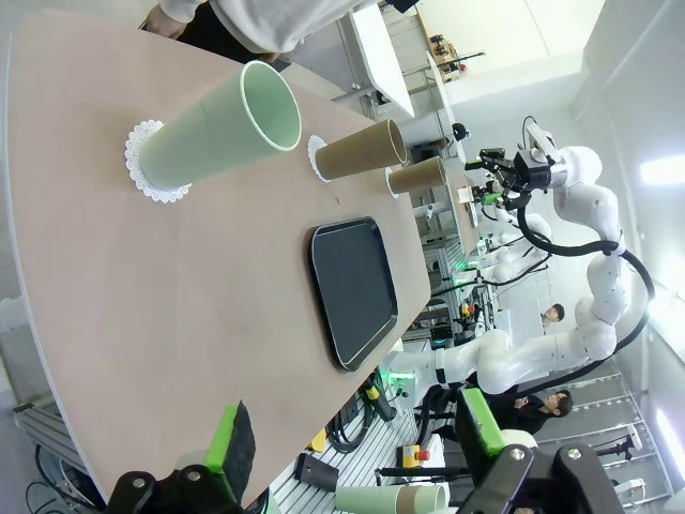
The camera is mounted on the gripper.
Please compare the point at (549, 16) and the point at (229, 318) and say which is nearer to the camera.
It looks like the point at (229, 318) is nearer.

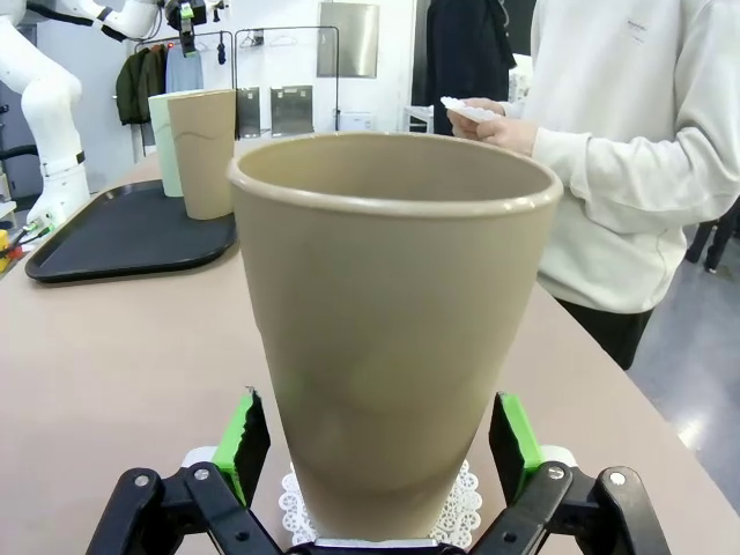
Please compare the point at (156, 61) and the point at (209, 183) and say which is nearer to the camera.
It looks like the point at (209, 183) is nearer.

